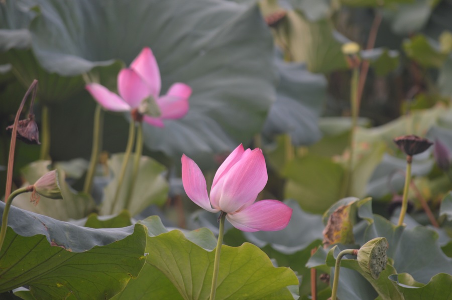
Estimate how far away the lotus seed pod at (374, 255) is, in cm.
340.4
